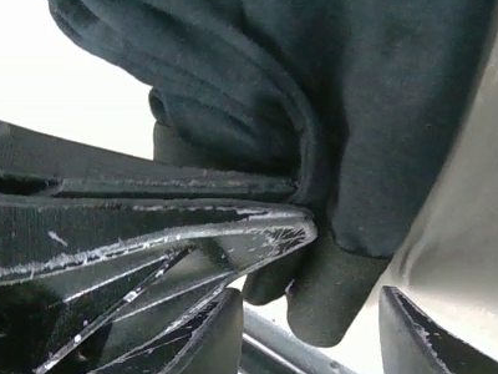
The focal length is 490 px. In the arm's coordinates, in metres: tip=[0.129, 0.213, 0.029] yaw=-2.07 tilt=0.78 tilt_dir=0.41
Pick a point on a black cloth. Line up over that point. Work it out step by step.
Black cloth: at (310, 54)
Going straight down, the gripper lands at: (313, 293)
Error right in the picture ≈ -0.003 m
Error up in the picture ≈ 0.069 m
Picture right, in the arm's axes = (cos(yaw), sin(yaw)) = (cos(-2.07), sin(-2.07)) = (-0.479, -0.878)
Picture up, in the arm's axes = (-sin(yaw), cos(yaw)) = (0.878, -0.479)
Move = error right × picture right + error up × picture up = -0.003 × (-0.479, -0.878) + 0.069 × (0.878, -0.479) = (0.062, -0.030) m
Goal = tip + move = (0.129, 0.213) + (0.062, -0.030) = (0.191, 0.183) m
Distance to move = √(0.062² + (-0.030)²) = 0.069 m
Lined up to begin with (within 0.02 m)? 0.069 ≥ 0.02, so no
